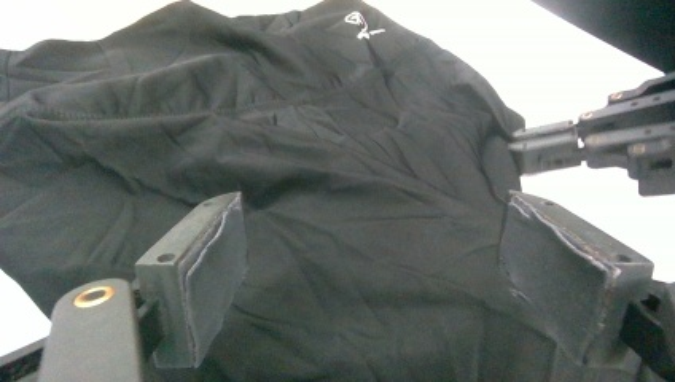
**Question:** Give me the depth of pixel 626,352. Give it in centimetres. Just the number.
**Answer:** 6.6

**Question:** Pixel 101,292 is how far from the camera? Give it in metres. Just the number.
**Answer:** 0.060

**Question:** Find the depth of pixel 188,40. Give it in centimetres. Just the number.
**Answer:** 26.4

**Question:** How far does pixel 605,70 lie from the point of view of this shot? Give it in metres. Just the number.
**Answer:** 0.391

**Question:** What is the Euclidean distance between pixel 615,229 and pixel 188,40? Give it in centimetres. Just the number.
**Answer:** 34.1

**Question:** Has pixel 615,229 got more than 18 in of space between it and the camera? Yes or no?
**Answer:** No

